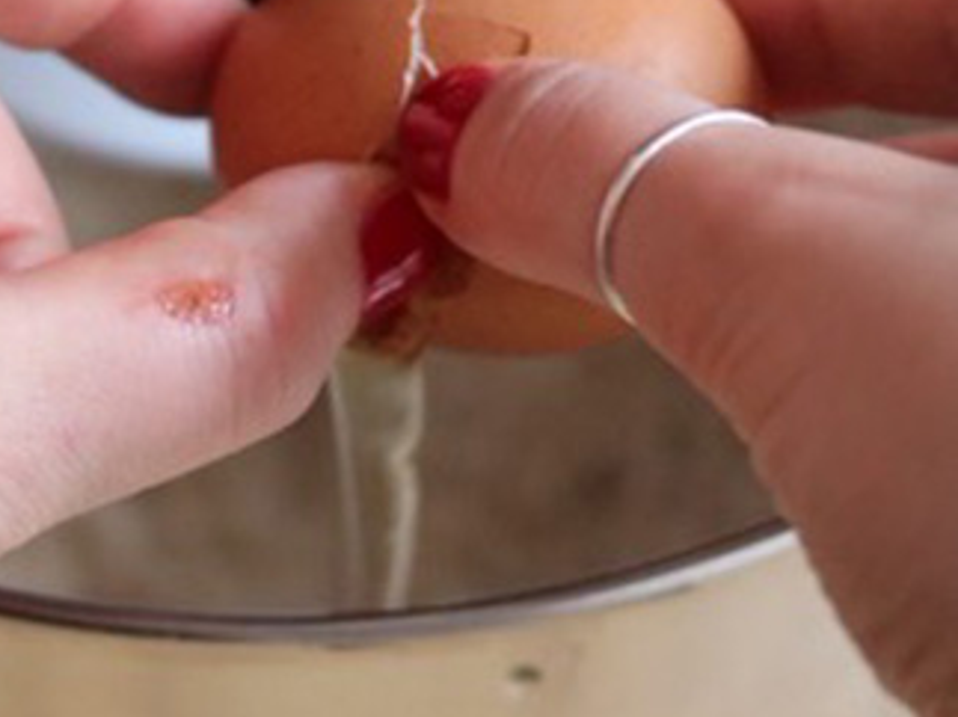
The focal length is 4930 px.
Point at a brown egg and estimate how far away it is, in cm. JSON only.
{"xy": [461, 19], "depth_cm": 54.7}
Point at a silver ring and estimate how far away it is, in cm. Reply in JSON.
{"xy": [630, 182], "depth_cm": 50.5}
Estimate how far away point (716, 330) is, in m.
0.49
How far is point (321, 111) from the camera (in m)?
0.55
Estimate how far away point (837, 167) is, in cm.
48.7
